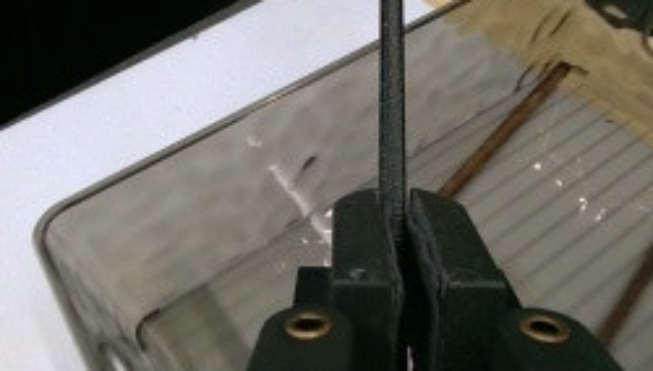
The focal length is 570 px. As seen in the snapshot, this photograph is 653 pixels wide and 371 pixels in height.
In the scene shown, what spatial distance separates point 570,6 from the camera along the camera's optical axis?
273mm

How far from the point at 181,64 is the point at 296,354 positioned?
0.957ft

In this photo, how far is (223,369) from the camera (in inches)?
8.47

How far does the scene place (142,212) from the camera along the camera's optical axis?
195 mm

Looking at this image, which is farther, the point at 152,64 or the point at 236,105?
the point at 152,64

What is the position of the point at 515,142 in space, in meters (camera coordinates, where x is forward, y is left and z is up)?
(0.269, -0.090, 0.020)

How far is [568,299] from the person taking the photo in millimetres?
219

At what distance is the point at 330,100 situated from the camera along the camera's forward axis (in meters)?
0.22

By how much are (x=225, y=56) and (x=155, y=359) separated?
0.592ft

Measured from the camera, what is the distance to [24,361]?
0.740 feet

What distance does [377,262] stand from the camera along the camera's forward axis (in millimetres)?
79

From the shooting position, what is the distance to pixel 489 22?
244 millimetres

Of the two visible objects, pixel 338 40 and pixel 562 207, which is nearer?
pixel 562 207

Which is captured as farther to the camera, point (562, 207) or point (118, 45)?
point (118, 45)

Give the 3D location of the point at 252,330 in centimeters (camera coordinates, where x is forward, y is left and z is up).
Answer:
(22.4, 2.9, -5.7)

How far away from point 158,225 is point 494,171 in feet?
0.49

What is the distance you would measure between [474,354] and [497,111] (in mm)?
227
